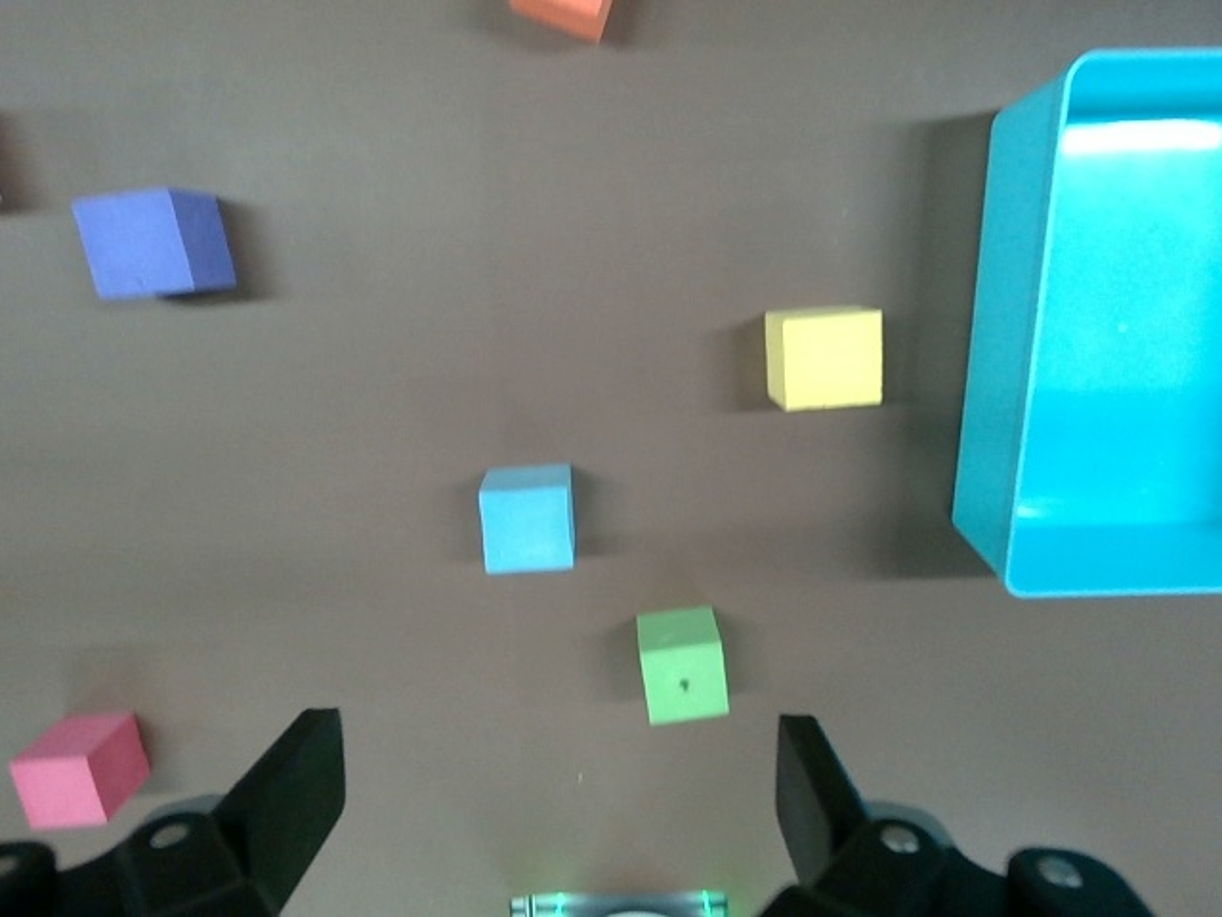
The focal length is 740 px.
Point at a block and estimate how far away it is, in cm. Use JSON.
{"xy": [83, 768], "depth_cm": 55.8}
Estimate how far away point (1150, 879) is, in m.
0.666
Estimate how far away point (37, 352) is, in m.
0.538
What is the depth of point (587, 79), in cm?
49.3
